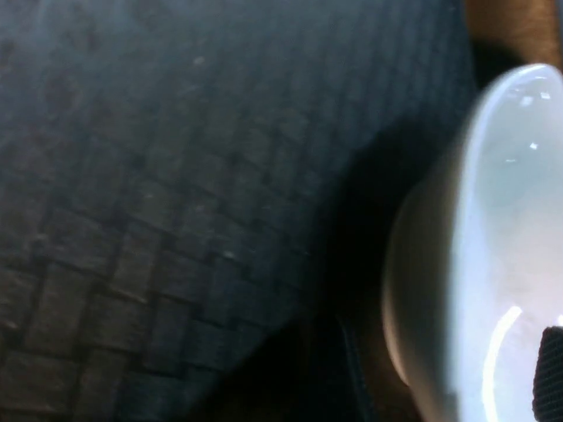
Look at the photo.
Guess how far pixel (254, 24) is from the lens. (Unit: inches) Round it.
4 inches
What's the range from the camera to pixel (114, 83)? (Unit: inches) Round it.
3 inches
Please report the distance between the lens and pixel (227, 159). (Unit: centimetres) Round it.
10 centimetres
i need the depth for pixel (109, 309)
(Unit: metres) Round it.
0.08 metres
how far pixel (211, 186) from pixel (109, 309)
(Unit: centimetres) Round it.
3 centimetres
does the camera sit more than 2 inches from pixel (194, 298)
yep
